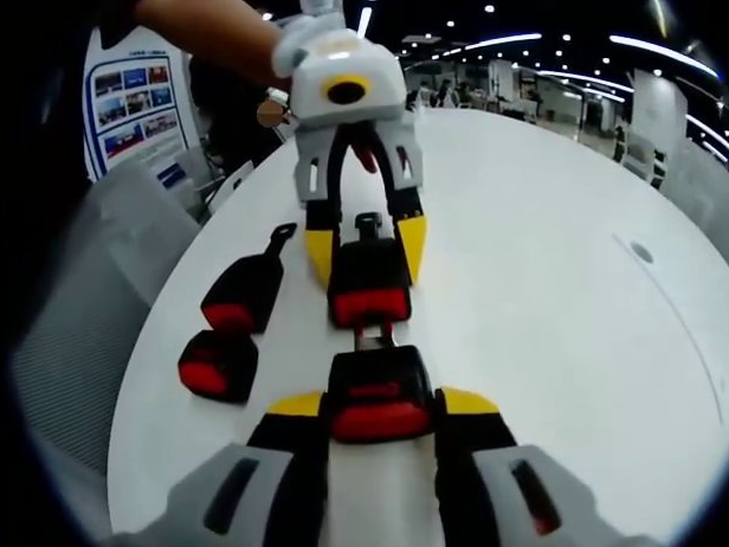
Prompt: I want to know how far the spot at pixel [437, 251] is from the camera.
Response: 21 centimetres

Prompt: Is the spot at pixel [440, 139] or is the spot at pixel [393, 204] the farther one from the camera?
Response: the spot at pixel [440, 139]

Prompt: Please report the distance between the lens and the spot at pixel [497, 162].
Response: 39 centimetres

Prompt: How far is the spot at pixel [341, 118] from where the picture was taken?
Response: 15 centimetres

Prompt: Now find how far the spot at pixel [440, 139] is from the spot at pixel [393, 204].
Response: 52 centimetres

